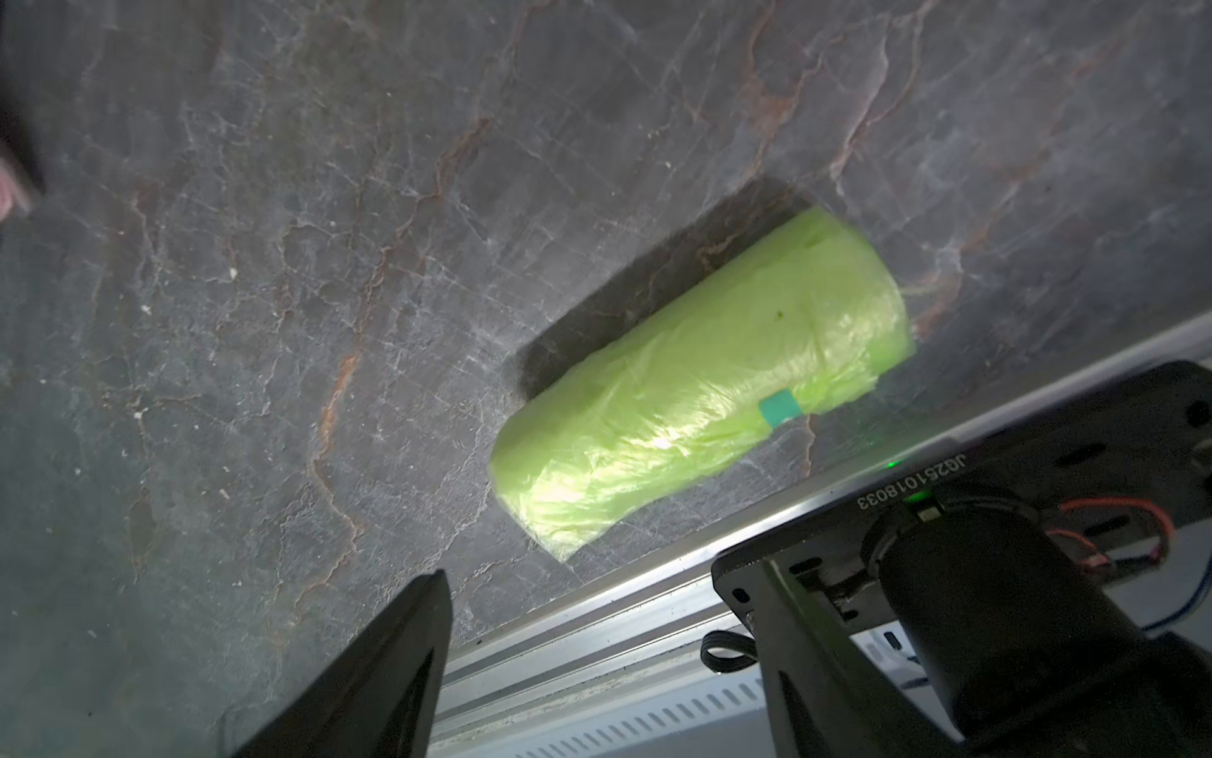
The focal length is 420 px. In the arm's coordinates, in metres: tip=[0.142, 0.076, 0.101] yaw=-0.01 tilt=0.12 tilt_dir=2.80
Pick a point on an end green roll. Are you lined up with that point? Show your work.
End green roll: at (784, 335)
Going straight down, the gripper lands at: (616, 462)
Error right in the image ≈ 0.048 m
Error up in the image ≈ 0.042 m
Image right, in the arm's axes = (cos(yaw), sin(yaw)) = (cos(-0.01), sin(-0.01)) = (1.000, -0.010)
Image up, in the arm's axes = (-sin(yaw), cos(yaw)) = (0.010, 1.000)
Move = error right × image right + error up × image up = 0.048 × (1.000, -0.010) + 0.042 × (0.010, 1.000) = (0.048, 0.042) m
Goal = tip + move = (0.142, 0.076) + (0.048, 0.042) = (0.190, 0.118) m
Distance to move = √(0.048² + 0.042²) = 0.064 m
Lined up (within 0.02 m)? 0.064 ≥ 0.02, so no
